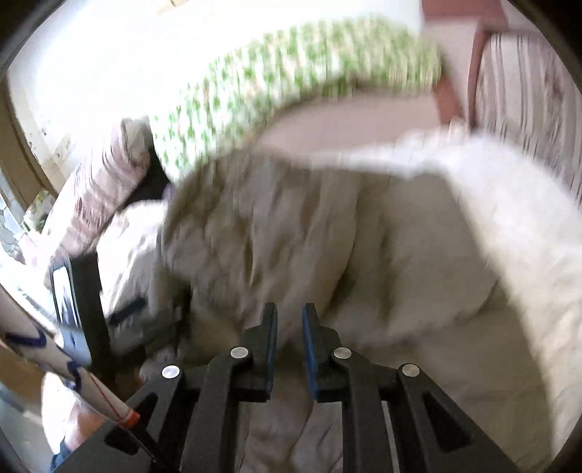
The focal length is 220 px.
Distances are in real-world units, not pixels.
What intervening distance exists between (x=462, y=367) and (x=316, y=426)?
12.0cm

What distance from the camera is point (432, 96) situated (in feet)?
1.158

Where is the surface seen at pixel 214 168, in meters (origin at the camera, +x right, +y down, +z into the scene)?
(-0.096, -0.108, 0.270)

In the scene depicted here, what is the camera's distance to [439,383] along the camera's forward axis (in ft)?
0.376

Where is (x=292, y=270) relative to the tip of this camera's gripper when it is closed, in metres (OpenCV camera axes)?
(0.003, -0.020, 0.049)

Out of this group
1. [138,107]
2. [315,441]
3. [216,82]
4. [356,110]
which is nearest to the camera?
[315,441]

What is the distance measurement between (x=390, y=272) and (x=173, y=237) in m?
0.222

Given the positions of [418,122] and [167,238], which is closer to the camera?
[167,238]

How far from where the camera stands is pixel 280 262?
18.5 cm

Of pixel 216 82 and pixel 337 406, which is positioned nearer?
pixel 337 406

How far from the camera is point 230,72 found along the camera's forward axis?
1.112ft

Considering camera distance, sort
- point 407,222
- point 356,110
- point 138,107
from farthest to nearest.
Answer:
point 138,107
point 356,110
point 407,222

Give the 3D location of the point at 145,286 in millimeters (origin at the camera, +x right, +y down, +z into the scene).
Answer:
(-197, 50, 264)

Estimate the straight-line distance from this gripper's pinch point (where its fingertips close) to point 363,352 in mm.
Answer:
84

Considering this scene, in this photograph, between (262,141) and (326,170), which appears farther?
(262,141)

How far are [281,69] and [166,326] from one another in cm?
43.4

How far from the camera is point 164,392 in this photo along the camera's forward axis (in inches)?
2.08

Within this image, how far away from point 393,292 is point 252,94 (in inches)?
15.82

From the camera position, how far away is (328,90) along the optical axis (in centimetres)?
36.0

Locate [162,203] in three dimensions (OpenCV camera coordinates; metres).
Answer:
(-0.343, -0.127, 0.536)

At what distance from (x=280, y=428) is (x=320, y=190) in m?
0.221

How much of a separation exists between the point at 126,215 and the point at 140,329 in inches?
23.66

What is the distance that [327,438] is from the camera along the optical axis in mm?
119

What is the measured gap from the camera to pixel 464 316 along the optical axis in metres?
0.138

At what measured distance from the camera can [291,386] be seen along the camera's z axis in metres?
0.163

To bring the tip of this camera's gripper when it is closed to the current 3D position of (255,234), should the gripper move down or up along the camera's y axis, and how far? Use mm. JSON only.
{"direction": "up", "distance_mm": 51}

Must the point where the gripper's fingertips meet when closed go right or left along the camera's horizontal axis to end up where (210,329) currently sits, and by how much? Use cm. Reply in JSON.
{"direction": "left", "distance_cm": 6.7}
